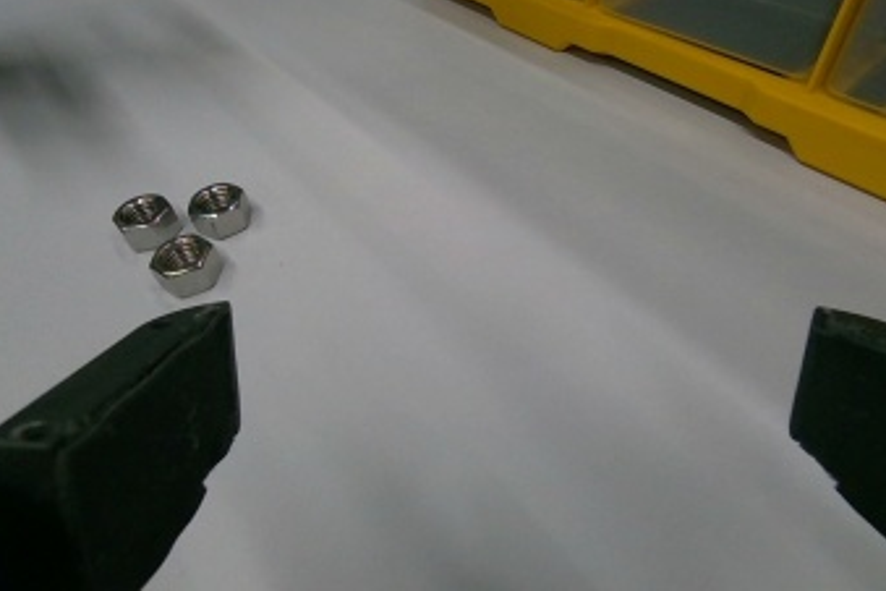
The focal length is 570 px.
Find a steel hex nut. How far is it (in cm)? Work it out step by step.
Pixel: (147, 220)
Opposite edges: (123, 236), (169, 206)
Span in pixels = √((169 - 123)² + (236 - 206)²) = 55 px
Actual span ≈ 2.1 cm
Distance from the camera = focal length × actual span / span in pixels = 570 × 2.1 / 55 = 21.8 cm
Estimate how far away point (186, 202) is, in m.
0.248
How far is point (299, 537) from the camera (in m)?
0.150
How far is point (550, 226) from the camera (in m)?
0.225
